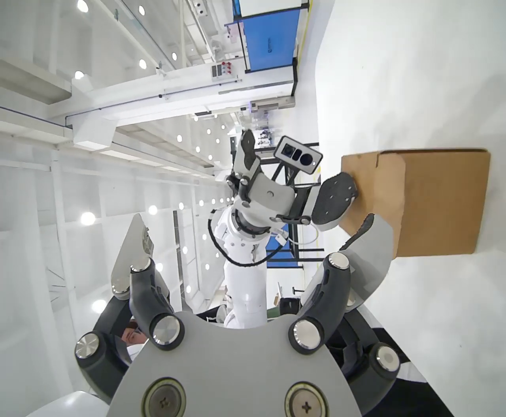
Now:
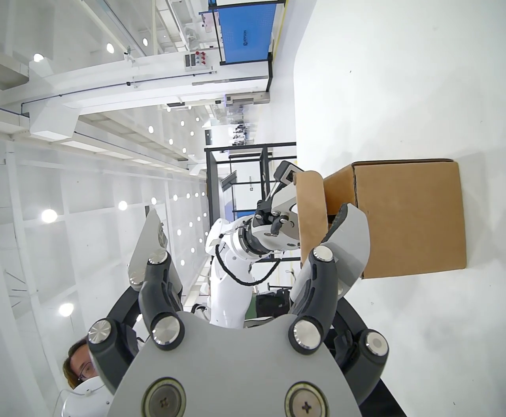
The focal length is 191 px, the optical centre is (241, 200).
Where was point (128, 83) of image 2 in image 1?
[160, 96]
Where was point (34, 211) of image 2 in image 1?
[75, 214]
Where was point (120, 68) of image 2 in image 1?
[152, 81]
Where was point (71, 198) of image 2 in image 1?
[108, 202]
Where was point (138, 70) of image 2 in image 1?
[169, 82]
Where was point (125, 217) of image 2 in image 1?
[155, 221]
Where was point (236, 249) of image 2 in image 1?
moved
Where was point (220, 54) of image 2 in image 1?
[245, 62]
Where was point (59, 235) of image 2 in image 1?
[97, 235]
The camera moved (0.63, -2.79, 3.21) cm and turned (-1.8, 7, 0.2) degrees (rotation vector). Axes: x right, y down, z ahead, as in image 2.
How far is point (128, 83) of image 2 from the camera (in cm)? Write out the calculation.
Same point in image 1: (160, 96)
Lens distortion: small
With the camera's turn undone = (160, 96) rotated by (1.8, -7, -0.2) degrees = (129, 81)
Shift in y = 81 - 83 = -2 px, too small to triangulate
Estimated depth ≈ 330.9 cm
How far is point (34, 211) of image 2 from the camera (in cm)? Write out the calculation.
Same point in image 1: (75, 214)
Lens distortion: too large to triangulate
Estimated depth ≈ 316.8 cm
